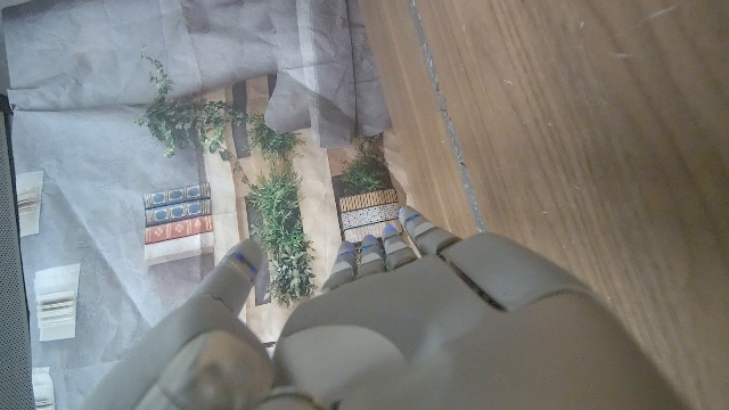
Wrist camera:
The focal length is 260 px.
Input: Check the photo: how much farther is pixel (166,92) than pixel (523,236)? Measure in centimetres.
Output: Compared with pixel (523,236), pixel (166,92) is farther from the lens by 40.0 cm.
Input: Range to pixel (103,338)? Measure in centimetres.
Output: From the viewpoint of this photo, pixel (103,338) is 49.0 cm away.
Input: Find out if pixel (175,97) is farther than 31 cm from the camera
Output: Yes
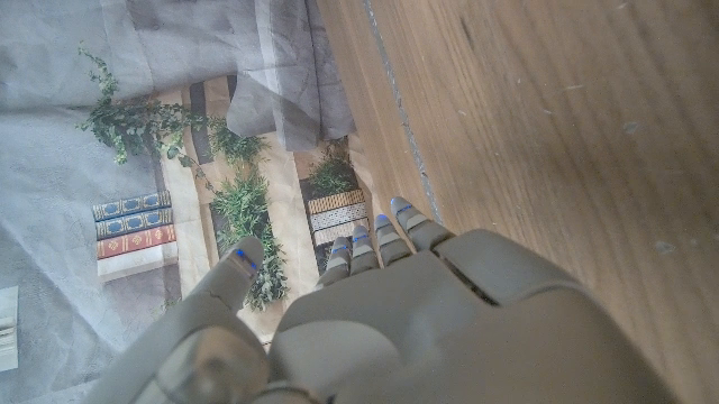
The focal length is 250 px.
Input: Check the photo: how much farther is pixel (135,109) than pixel (431,199)? Measure in centimetres.
Output: Compared with pixel (431,199), pixel (135,109) is farther from the lens by 22.0 cm.
Input: Range to pixel (290,282)? Measure in centimetres.
Output: From the viewpoint of this photo, pixel (290,282) is 51.0 cm away.
Input: Find out if pixel (431,125) is farther than 57 cm from the camera
Output: No
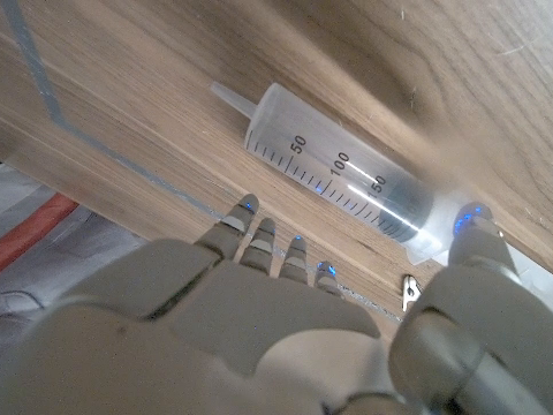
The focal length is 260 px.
Input: Check the photo: how much farther is pixel (310,262) than pixel (52,57)? Measure in centimetres.
Output: Compared with pixel (52,57), pixel (310,262) is farther from the lens by 9.6 cm.
Input: Range to pixel (360,238)? Measure in centimetres.
Output: From the viewpoint of this photo, pixel (360,238) is 28.4 cm away.
Input: Find out if pixel (133,126) is farther than 73 cm from the camera
Output: No
